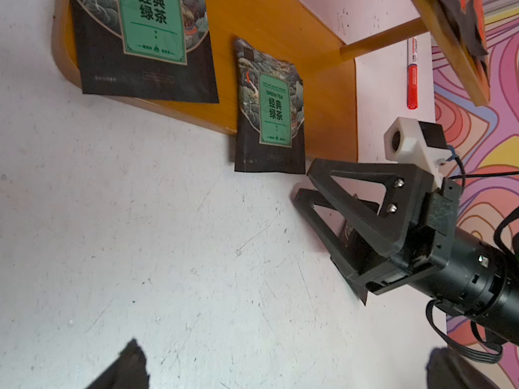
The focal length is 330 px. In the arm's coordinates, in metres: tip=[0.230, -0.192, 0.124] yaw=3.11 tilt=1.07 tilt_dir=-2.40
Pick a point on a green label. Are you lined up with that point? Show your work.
Green label: at (149, 3)
Where the gripper would land, going straight down: (106, 319)
Gap right in the picture ≈ 0.000 m
Gap up in the picture ≈ 0.154 m
Picture right, in the arm's axes = (cos(yaw), sin(yaw)) = (cos(3.11), sin(3.11)) = (-1.000, 0.032)
Picture up, in the arm's axes = (-sin(yaw), cos(yaw)) = (-0.032, -1.000)
Move = gap right × picture right + gap up × picture up = 0.000 × (-1.000, 0.032) + 0.154 × (-0.032, -1.000) = (-0.005, -0.154) m
New position = tip + move = (0.230, -0.192) + (-0.005, -0.154) = (0.225, -0.346) m
Distance to move = √((-0.005)² + (-0.154)²) = 0.154 m
Lined up (within 0.02 m)? 0.154 ≥ 0.02, so no
